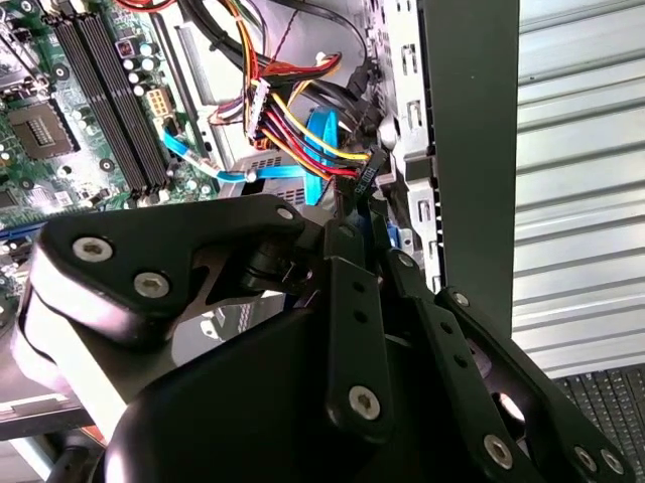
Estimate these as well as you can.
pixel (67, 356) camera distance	2.6 in
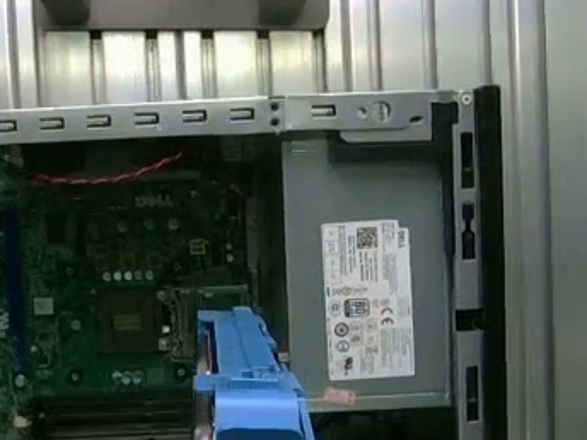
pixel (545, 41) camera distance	20.1 in
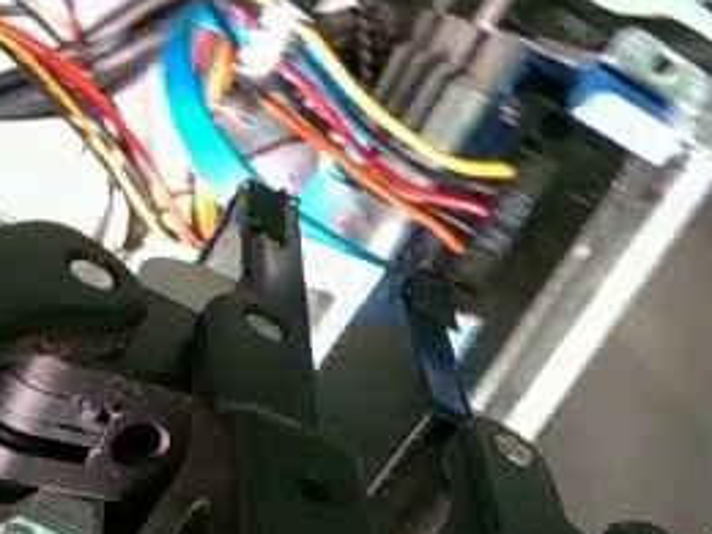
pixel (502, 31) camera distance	8.3 in
